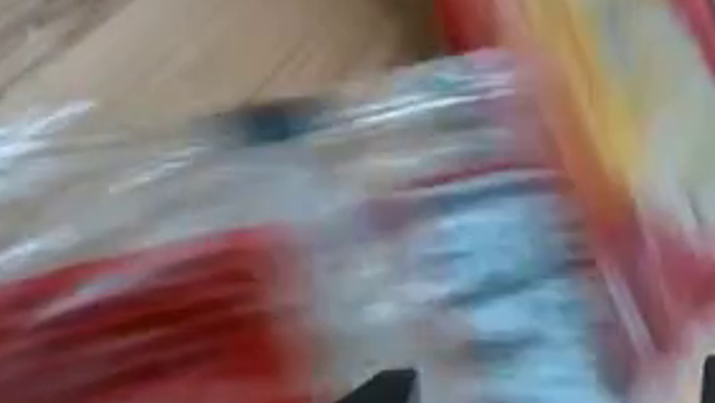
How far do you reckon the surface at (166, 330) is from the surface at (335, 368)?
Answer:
2.6 cm
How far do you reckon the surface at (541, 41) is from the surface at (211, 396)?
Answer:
8.9 cm
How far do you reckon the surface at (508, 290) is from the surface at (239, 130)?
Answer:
5.2 cm
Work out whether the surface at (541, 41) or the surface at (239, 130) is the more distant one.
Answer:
the surface at (541, 41)
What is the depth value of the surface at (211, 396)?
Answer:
11.4 cm
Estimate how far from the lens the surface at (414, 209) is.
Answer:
13.8 cm
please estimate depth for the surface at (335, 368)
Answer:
12.5 cm
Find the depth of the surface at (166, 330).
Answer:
11.4 cm
